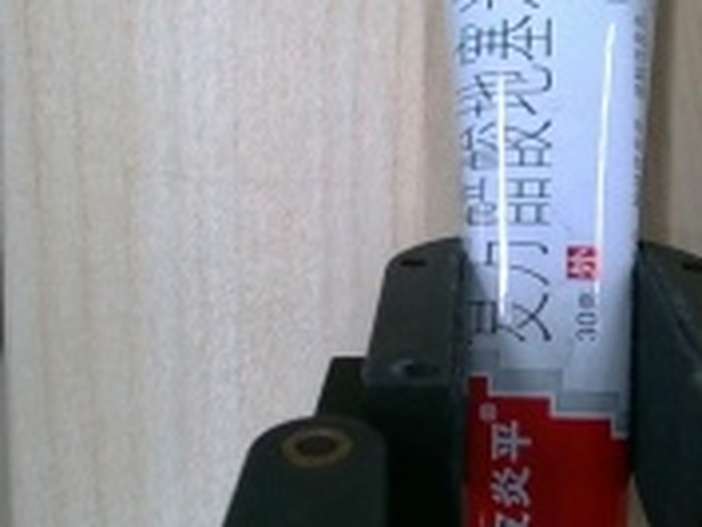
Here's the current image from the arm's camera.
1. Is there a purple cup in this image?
No.
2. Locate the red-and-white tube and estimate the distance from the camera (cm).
(553, 69), 8.5 cm
